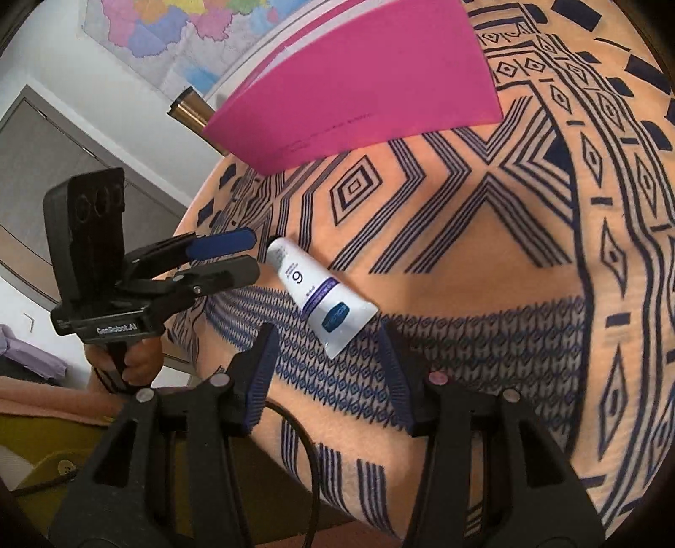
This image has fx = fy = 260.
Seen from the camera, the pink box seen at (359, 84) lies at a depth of 6 in.
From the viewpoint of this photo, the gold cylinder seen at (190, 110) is 17 in away.
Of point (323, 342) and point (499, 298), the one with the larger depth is point (323, 342).
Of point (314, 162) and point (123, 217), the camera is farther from point (123, 217).
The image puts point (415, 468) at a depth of 3 in.
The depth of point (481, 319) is 4 in.
